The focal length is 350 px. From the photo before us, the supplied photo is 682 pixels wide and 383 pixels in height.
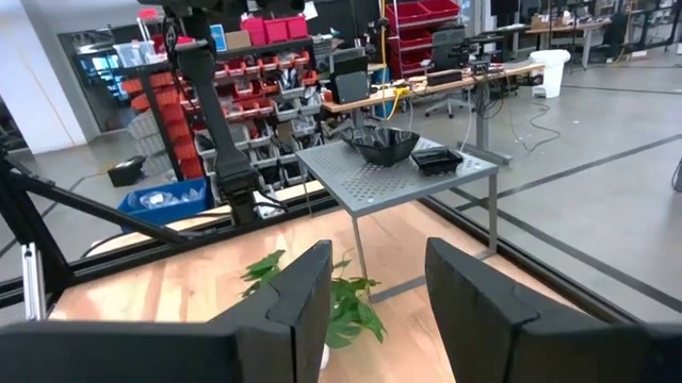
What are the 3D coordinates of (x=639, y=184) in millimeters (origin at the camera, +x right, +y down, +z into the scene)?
(1999, -61, 2286)

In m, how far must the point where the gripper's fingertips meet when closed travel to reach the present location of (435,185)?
0.38

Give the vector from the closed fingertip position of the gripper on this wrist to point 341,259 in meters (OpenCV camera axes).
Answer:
(-0.012, 0.097, 0.499)

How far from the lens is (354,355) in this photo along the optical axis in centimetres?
42.1

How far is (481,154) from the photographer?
3034mm

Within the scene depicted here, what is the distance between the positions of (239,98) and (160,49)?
30.50 inches

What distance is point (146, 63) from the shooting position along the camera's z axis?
231.5cm

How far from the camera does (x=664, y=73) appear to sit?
4.65 metres

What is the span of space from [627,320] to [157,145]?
8.963ft

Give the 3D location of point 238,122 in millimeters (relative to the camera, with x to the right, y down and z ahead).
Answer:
(-668, -455, 2209)

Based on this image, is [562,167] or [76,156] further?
[76,156]

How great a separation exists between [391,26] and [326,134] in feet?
8.81

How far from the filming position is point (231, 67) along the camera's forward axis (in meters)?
2.10

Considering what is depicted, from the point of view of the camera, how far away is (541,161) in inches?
110.02

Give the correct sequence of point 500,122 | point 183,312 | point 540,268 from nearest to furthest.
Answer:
point 540,268
point 183,312
point 500,122

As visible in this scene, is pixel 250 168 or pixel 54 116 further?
pixel 54 116

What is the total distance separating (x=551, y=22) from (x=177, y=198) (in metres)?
5.39

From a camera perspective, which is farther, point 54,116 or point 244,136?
point 54,116

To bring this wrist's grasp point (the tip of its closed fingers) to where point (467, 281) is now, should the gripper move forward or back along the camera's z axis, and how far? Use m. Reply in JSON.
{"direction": "back", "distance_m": 0.033}

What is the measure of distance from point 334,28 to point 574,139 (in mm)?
2992

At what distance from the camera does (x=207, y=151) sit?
7.810ft

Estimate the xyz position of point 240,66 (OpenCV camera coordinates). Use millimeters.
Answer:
(-624, -781, 2103)

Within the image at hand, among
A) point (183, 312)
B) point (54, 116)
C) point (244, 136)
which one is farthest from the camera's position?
point (54, 116)

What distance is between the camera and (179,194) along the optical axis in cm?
226.6

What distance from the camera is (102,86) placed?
4789 millimetres

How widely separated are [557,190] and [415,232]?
2201mm

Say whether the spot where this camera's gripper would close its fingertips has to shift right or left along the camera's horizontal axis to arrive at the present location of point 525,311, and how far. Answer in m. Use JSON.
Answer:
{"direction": "right", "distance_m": 0.023}
